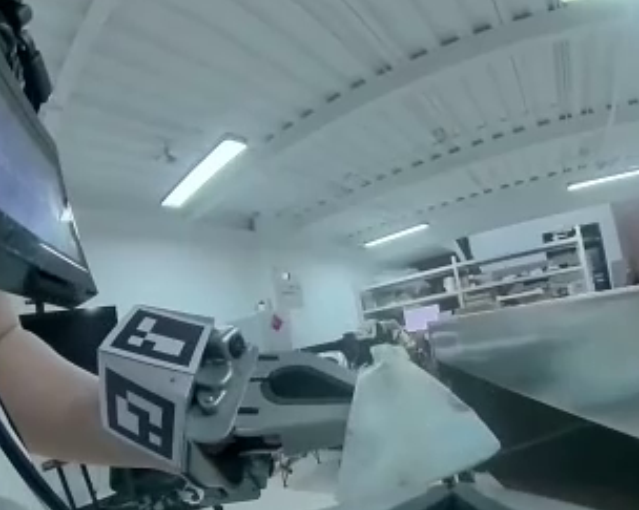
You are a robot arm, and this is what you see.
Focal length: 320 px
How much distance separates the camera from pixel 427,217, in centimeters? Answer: Maybe 396.0 centimeters.
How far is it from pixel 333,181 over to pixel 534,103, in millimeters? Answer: Straight line: 2104 millimeters.
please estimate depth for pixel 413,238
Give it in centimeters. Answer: Around 408.9 centimeters.
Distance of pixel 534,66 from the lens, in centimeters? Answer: Estimated at 174.2 centimeters.
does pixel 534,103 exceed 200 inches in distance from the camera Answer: no
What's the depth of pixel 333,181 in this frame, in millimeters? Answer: 3528 millimeters, roughly.
